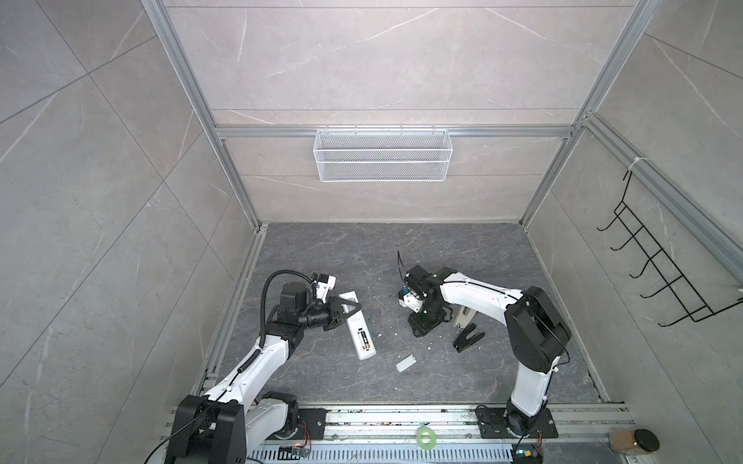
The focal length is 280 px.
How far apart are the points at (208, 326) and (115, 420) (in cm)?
34.8
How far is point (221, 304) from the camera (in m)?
1.031
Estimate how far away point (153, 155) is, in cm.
70.6
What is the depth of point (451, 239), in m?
1.175
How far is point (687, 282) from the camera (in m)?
0.613
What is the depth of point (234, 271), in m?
1.109
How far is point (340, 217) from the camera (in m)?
1.245
